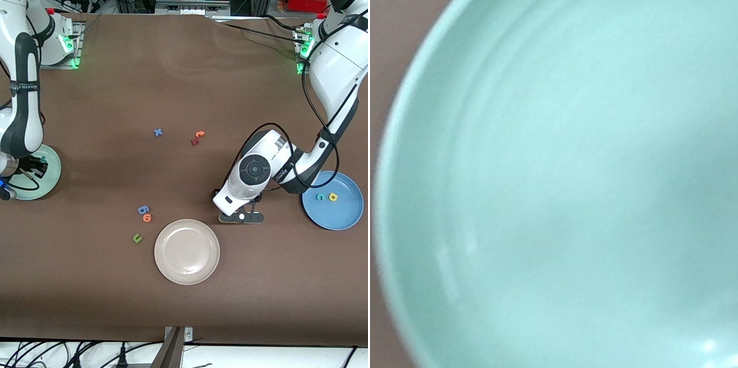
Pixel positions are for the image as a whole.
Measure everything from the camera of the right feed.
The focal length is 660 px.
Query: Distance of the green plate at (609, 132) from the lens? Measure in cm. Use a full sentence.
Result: The green plate at (609, 132) lies at roughly 19.4cm from the camera.
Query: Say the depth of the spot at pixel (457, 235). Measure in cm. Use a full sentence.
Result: From the lens, the spot at pixel (457, 235) is about 20.2cm away.
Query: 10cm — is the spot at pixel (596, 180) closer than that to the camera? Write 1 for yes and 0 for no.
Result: 0
